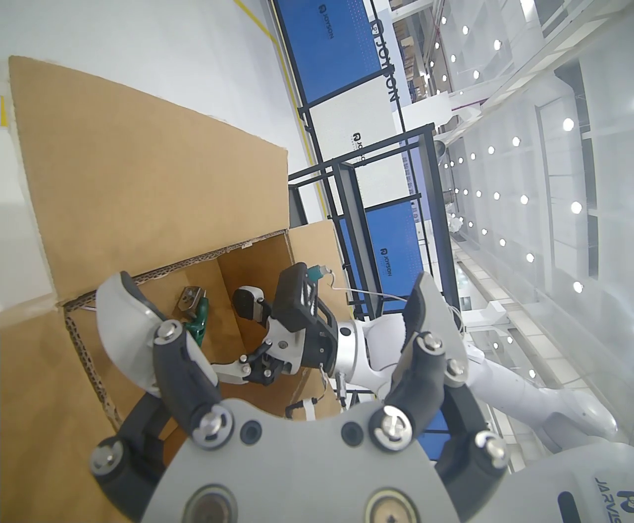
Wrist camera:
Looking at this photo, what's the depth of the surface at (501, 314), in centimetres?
465 centimetres
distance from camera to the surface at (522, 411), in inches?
17 inches
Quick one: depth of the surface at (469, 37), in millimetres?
4067 millimetres
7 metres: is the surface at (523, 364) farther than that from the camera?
no
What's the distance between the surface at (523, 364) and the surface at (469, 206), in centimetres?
356 centimetres
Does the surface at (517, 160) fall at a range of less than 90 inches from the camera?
no
